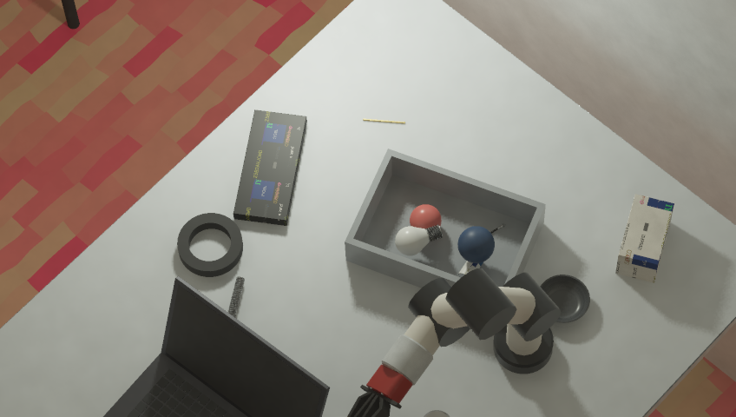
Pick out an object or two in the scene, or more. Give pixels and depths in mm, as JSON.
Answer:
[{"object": "ball", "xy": [476, 244], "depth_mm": 4101}, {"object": "bowl", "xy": [568, 296], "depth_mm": 4147}]

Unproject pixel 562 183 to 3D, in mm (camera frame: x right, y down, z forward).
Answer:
(351, -45, 4254)

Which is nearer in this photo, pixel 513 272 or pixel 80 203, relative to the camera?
pixel 513 272

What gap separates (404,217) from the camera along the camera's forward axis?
422.6cm

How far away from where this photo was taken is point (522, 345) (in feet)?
13.21

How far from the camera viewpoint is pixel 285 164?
4259 mm

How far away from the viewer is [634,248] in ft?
13.48

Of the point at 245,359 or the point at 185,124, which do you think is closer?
the point at 245,359

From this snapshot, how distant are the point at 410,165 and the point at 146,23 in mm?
1387

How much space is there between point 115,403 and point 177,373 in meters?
0.12

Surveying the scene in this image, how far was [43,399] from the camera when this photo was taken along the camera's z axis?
4.08 metres

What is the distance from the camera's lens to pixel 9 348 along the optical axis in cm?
413.0

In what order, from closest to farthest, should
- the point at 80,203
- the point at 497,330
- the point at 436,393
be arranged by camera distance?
1. the point at 497,330
2. the point at 436,393
3. the point at 80,203

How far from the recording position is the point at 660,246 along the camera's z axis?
4110 mm

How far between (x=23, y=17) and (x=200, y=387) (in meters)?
1.62

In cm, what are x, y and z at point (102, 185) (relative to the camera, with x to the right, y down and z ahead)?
(-58.7, -5.1, 522.4)

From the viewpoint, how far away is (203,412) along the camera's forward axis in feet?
13.30

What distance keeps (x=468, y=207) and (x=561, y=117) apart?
9.97 inches
